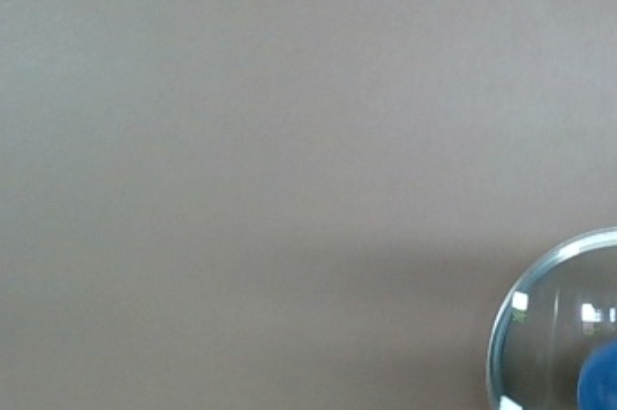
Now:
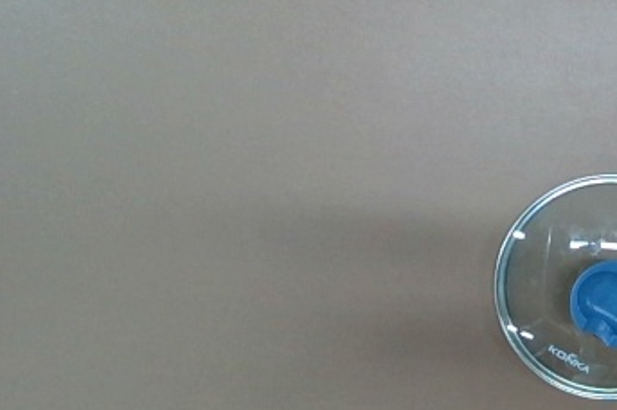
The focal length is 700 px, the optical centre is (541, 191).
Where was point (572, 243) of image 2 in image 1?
[583, 312]
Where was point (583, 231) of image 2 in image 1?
[595, 295]
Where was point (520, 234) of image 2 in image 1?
[519, 303]
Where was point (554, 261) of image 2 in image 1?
[561, 335]
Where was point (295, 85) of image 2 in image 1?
[250, 133]
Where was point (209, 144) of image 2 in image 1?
[153, 205]
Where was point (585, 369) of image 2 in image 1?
out of view
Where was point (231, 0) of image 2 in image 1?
[175, 37]
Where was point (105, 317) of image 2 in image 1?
[35, 409]
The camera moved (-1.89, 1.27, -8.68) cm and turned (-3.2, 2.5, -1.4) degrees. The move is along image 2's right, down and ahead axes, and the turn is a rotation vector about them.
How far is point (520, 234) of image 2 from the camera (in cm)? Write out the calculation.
In image 1: (519, 303)
Lens distortion: small
Without the rotation = (519, 303) rotated by (3.2, -2.5, 1.4) degrees = (486, 262)
Shift in x = 486 − 520 = -34 px
Pixels from centre = 486 − 541 = -55 px
Depth = (focal length × move right − pixels from centre × move ahead) / shift = (700 × (-1.89) − (-55) × (-8.68)) / (-34) = (-1323 − 477.4) / (-34) = -1800.4 / (-34) = 53.0 cm
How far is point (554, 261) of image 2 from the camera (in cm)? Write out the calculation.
In image 1: (561, 335)
Lens distortion: small
Without the rotation = (561, 335) rotated by (3.2, -2.5, 1.4) degrees = (527, 295)
Shift in y = 295 − 261 = 34 px
Pixels from centre = 295 − 191 = 104 px
Depth = (focal length × move down − pixels from centre × move ahead) / shift = (700 × 1.27 − 104 × (-8.68)) / 34 = (889 − (-902.72)) / 34 = 1791.72 / 34 = 52.7 cm
